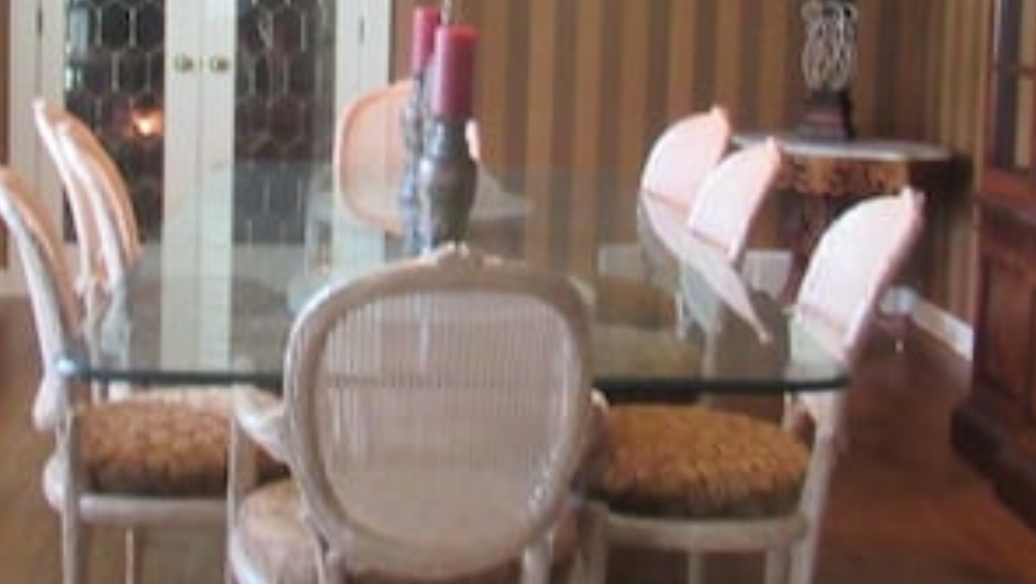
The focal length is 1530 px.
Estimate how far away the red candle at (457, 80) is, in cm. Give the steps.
Endpoints: (458, 23), (449, 122)
Physical span: about 18.8 cm
Span in pixels = sqrt((458 - 449)^2 + (122 - 23)^2) = 99 px
Depth = focal length * physical span / span in pixels = 1530 * 18.8 / 99 = 290.5 cm
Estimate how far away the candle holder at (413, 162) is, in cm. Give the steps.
Endpoints: (418, 55), (413, 251)
Physical span: about 41.4 cm
Span in pixels = sqrt((418 - 413)^2 + (251 - 55)^2) = 196 px
Depth = focal length * physical span / span in pixels = 1530 * 41.4 / 196 = 323.2 cm
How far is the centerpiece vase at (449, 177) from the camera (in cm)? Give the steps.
Endpoints: (442, 118), (435, 252)
Physical span: about 25.7 cm
Span in pixels = sqrt((442 - 435)^2 + (252 - 118)^2) = 134 px
Depth = focal length * physical span / span in pixels = 1530 * 25.7 / 134 = 293.4 cm
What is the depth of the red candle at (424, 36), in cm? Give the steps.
Endpoints: (426, 4), (420, 77)
Physical span: about 17.2 cm
Span in pixels = sqrt((426 - 420)^2 + (77 - 4)^2) = 73 px
Depth = focal length * physical span / span in pixels = 1530 * 17.2 / 73 = 360.5 cm
